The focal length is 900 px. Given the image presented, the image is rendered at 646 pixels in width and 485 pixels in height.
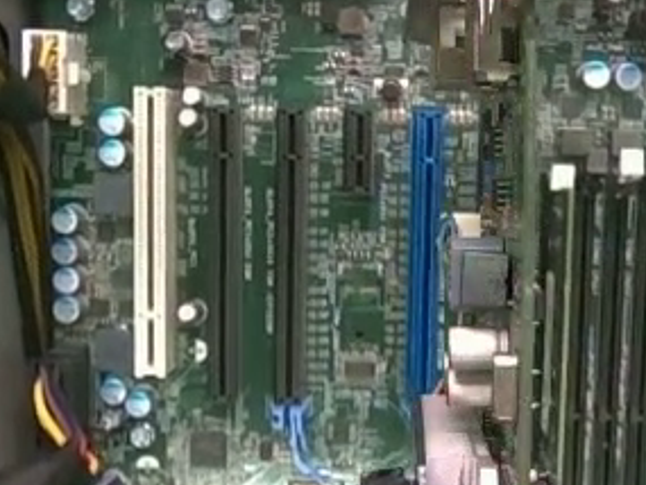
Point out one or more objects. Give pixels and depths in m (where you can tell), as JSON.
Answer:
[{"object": "motherboard", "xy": [343, 257], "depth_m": 0.277}, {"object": "gpu", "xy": [454, 368]}]

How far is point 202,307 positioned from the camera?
28.0cm

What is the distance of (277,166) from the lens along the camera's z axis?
275mm

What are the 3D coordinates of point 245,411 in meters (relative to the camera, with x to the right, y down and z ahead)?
(-0.024, 0.053, 0.283)

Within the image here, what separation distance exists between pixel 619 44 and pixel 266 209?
12.0cm

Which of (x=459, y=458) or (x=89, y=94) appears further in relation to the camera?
(x=89, y=94)

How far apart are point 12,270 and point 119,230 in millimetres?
33

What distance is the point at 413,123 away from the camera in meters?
0.27

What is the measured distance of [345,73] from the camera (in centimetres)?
27.3

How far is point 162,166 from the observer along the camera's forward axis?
0.874 ft

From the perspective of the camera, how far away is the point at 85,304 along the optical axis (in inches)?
11.09

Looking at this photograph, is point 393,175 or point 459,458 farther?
point 393,175

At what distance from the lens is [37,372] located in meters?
0.27

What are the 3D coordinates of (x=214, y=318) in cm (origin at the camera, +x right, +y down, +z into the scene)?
(-3.3, 2.3, 27.9)

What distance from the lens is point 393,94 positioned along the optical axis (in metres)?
0.27

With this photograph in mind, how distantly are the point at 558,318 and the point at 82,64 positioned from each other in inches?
6.40

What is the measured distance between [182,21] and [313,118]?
49mm
